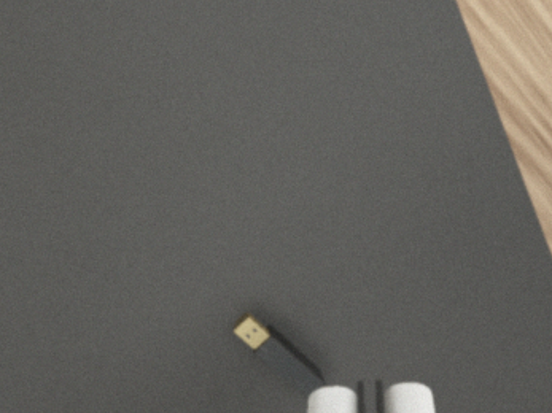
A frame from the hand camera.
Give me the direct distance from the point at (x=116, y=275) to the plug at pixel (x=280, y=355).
70 millimeters
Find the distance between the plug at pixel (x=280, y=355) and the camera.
212 millimeters
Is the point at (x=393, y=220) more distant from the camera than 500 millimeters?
no
